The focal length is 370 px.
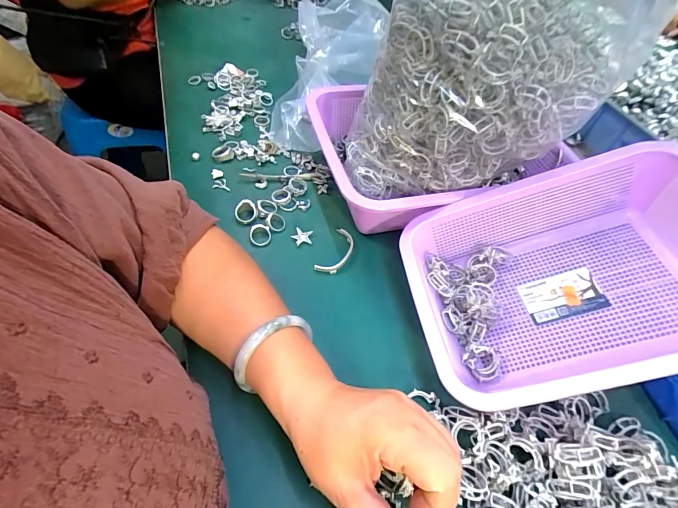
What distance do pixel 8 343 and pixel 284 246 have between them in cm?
26.9

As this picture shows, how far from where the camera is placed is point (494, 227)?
0.383m

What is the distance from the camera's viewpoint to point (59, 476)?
151 mm

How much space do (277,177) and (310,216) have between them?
2.85 inches

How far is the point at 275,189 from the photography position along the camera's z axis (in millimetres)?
456

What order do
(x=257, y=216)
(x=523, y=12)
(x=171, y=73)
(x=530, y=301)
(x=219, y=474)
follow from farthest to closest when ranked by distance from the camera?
(x=171, y=73), (x=257, y=216), (x=530, y=301), (x=523, y=12), (x=219, y=474)

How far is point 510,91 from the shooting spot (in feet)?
0.949

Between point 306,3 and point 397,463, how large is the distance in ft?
2.226

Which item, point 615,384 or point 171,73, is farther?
point 171,73

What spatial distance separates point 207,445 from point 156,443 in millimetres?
44

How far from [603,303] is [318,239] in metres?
0.288

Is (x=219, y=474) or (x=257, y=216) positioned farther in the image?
(x=257, y=216)

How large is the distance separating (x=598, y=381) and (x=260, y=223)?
340mm

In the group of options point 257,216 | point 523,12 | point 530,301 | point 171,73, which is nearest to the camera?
point 523,12

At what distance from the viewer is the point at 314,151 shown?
50.0cm

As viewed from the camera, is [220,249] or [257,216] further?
[257,216]

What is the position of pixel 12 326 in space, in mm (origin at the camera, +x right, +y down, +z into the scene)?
(-140, 31, 156)

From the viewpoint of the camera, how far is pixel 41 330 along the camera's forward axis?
0.541ft

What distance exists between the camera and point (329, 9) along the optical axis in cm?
60.4

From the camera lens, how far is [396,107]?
34.4 cm

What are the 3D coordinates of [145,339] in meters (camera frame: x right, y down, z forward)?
(-0.120, 0.053, 0.227)

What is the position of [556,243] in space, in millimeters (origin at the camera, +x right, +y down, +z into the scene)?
(230, -12, 386)

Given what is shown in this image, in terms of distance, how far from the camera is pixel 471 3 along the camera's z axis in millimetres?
255
